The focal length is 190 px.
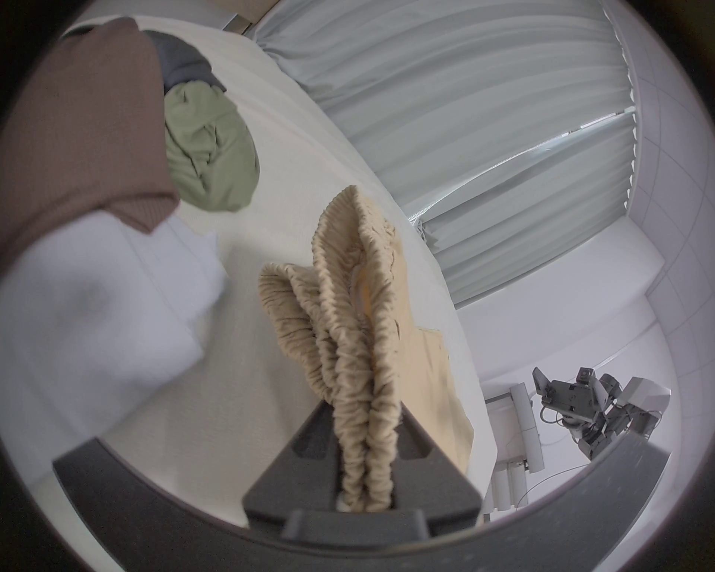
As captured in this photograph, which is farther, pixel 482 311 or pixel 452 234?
pixel 482 311

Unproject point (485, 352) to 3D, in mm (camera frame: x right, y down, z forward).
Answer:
(1352, 695, 1745)

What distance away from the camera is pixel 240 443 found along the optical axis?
75 millimetres

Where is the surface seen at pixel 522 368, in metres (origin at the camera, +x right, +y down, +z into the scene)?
(1.799, 0.892, 1.606)

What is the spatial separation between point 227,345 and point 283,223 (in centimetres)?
13.0

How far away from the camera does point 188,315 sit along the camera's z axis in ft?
0.235

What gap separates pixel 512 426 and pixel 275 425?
9.208 feet

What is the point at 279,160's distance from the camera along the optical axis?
0.219m

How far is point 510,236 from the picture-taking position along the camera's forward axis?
1.357 meters

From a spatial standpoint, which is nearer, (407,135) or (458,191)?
(407,135)

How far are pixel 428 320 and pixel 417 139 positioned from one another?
98.8 centimetres

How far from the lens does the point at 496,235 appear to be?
136.3 cm

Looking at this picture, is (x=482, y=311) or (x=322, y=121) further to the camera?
(x=482, y=311)

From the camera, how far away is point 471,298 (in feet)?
6.447

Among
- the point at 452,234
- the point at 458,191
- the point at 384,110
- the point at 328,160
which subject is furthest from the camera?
the point at 452,234

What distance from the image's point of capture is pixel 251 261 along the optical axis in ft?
0.442

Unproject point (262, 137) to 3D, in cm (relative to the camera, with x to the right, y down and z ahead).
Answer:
(-13.0, -20.5, 20.7)

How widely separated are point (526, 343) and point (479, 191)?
1.582 meters

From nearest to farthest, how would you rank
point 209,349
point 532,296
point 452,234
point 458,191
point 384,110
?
point 209,349, point 384,110, point 458,191, point 452,234, point 532,296

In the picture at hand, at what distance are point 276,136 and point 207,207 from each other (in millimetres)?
215

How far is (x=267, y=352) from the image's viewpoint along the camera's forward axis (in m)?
0.117

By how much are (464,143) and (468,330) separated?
1.780 m

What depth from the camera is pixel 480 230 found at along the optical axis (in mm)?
1326
